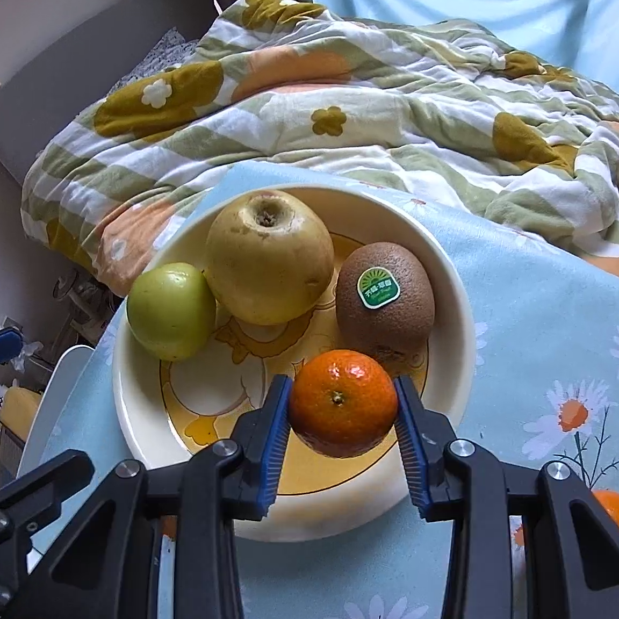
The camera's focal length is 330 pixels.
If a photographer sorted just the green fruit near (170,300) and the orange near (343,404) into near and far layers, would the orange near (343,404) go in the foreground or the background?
the foreground
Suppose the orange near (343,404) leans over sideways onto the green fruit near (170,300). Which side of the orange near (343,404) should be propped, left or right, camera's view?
left
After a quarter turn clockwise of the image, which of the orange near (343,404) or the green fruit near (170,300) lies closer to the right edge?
the green fruit
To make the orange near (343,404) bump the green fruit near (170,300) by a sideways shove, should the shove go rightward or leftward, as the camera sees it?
leftward
